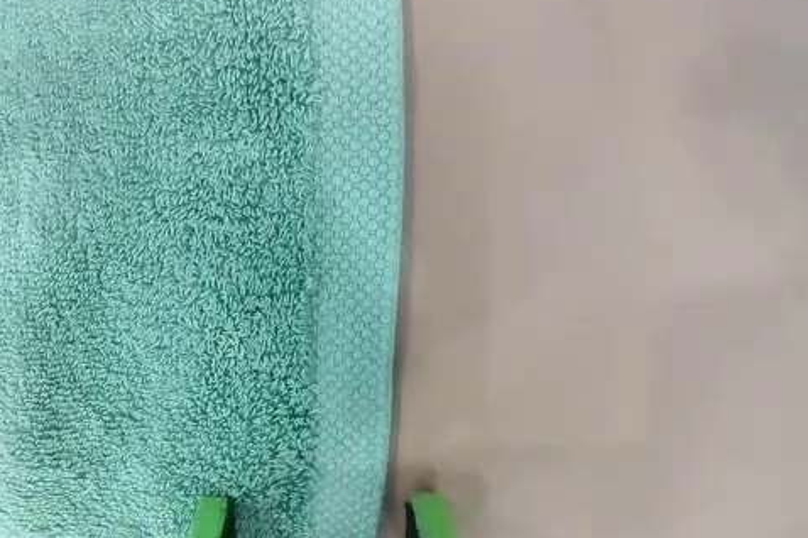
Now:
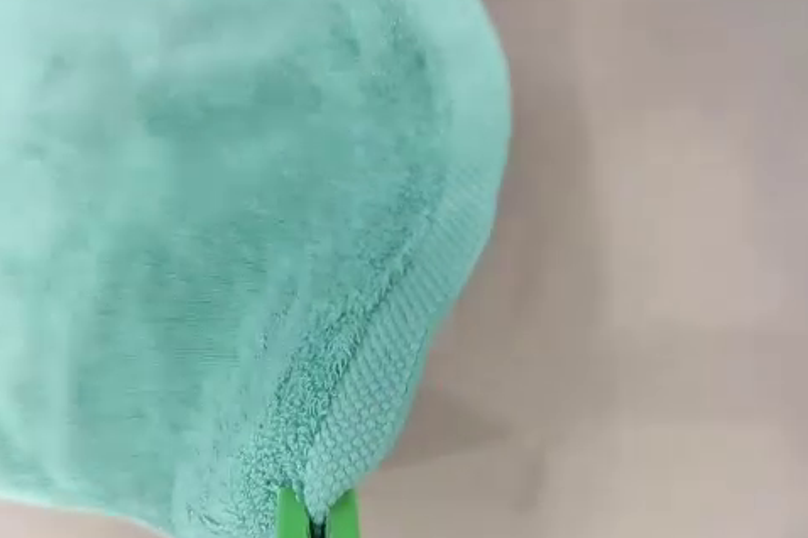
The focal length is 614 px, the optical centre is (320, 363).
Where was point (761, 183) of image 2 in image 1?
[759, 70]
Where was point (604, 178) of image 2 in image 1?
[528, 37]
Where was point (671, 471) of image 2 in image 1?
[625, 490]
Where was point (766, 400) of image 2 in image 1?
[761, 386]
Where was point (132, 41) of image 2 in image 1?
out of view
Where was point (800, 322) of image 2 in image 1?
out of view
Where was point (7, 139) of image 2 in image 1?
out of view
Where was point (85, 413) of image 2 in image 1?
out of view
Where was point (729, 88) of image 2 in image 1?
out of view
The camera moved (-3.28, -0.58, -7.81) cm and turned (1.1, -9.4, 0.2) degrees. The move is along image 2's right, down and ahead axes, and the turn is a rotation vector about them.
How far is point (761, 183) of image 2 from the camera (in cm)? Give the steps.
Match in image 1: (759, 70)
Lens distortion: too large to triangulate
Depth ≈ 16.9 cm
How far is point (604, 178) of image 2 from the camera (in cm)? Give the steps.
Match in image 1: (528, 37)
Lens distortion: too large to triangulate
Depth ≈ 18.4 cm
